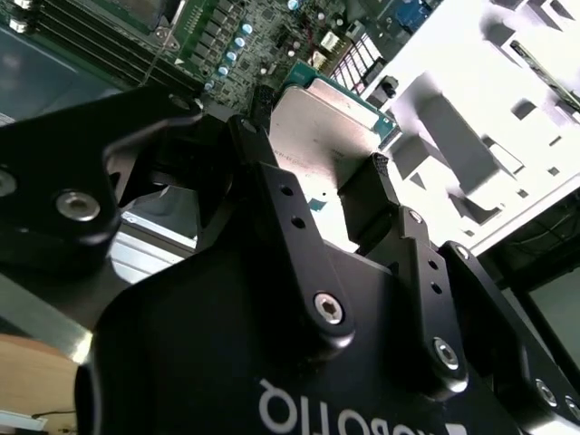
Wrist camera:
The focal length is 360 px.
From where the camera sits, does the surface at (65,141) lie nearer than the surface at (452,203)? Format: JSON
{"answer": true}

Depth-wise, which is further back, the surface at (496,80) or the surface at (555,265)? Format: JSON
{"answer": "surface at (555,265)"}

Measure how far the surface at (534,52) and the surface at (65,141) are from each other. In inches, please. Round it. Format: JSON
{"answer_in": 15}

